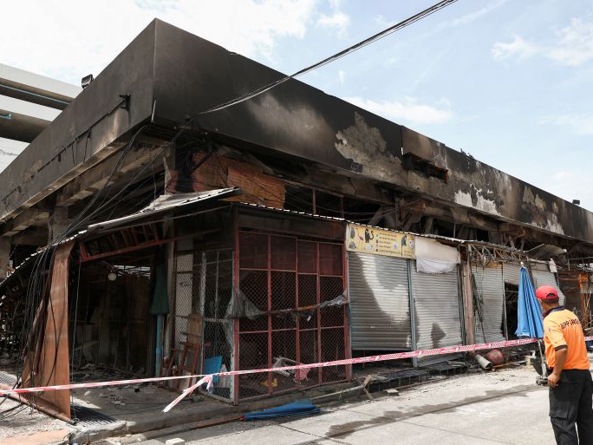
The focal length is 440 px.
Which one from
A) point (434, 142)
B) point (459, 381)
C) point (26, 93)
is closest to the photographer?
point (459, 381)

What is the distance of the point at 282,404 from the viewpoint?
27.0ft

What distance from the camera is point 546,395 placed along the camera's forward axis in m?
8.83

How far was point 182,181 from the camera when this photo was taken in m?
8.94

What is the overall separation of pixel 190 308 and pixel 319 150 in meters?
4.92

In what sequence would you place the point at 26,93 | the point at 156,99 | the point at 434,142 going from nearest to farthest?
1. the point at 156,99
2. the point at 434,142
3. the point at 26,93

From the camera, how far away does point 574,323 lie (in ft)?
15.7

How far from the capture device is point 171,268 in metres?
9.64

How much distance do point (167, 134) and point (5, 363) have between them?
927 centimetres

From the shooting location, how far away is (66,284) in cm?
714

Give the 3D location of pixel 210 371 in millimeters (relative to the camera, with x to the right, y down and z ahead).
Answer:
(-1658, 2862, 8449)

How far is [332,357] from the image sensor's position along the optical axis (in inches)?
384

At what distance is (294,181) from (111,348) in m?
6.57

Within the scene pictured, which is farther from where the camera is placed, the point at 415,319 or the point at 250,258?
the point at 415,319

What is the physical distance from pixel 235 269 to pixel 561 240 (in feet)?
72.9

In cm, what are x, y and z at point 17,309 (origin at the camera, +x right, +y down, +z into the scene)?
(-807, 251, 1255)

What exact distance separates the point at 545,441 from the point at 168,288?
721 centimetres

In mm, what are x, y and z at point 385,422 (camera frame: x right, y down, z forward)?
(1421, 3197, 7154)

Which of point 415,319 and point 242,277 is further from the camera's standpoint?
point 415,319

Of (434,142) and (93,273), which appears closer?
(93,273)

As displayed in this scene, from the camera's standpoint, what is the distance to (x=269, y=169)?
34.2 feet

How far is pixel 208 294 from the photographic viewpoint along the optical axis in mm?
8984

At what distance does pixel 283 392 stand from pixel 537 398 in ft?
15.9
